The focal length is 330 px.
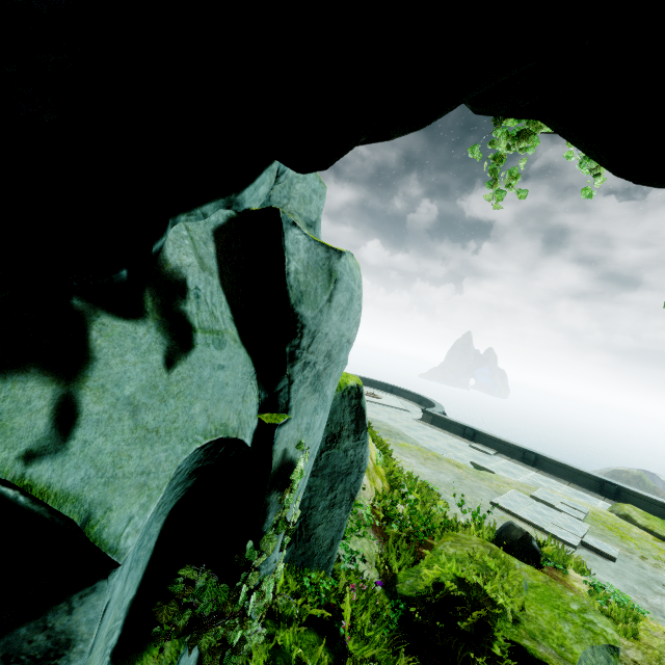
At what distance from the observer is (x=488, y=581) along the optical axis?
186 inches

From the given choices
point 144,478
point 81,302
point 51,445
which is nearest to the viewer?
point 51,445

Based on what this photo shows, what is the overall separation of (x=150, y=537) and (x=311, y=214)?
3.71 meters

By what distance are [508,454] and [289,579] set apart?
66.9 feet

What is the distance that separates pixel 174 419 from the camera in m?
2.16

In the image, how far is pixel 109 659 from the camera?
2383mm

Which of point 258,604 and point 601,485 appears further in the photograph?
point 601,485

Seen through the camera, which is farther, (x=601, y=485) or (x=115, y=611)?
(x=601, y=485)

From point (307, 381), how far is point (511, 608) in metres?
4.49

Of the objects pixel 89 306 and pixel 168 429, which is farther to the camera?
pixel 168 429

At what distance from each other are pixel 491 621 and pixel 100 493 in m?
5.21

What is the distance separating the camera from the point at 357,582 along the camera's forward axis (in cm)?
496

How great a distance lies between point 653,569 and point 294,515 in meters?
12.0

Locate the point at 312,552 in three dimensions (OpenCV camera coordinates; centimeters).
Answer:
(-28, 301, 455)

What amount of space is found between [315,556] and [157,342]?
13.1 ft

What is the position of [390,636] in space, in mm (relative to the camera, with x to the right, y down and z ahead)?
(684, 3603, 3941)

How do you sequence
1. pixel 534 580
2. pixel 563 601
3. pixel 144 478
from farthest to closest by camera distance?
1. pixel 534 580
2. pixel 563 601
3. pixel 144 478

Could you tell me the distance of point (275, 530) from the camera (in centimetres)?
315

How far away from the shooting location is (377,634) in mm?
3705

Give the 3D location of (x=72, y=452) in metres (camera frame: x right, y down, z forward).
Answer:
(-1.24, 0.57, 1.59)

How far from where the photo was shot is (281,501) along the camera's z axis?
3.17m

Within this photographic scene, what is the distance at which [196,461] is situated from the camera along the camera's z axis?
252cm

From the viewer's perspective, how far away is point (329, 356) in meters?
3.74
